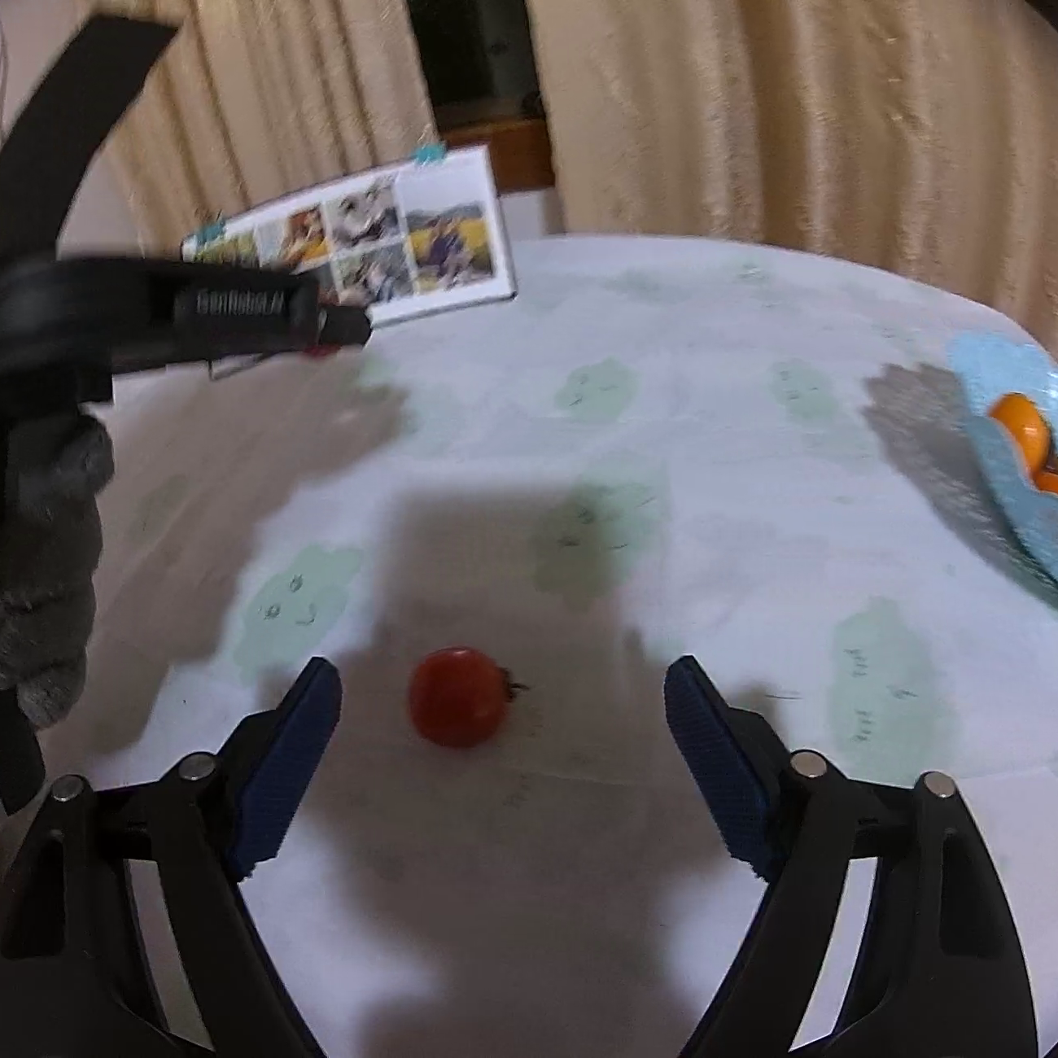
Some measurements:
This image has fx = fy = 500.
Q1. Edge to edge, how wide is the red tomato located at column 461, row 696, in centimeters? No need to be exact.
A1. 3

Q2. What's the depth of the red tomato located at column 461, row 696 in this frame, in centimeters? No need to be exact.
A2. 13

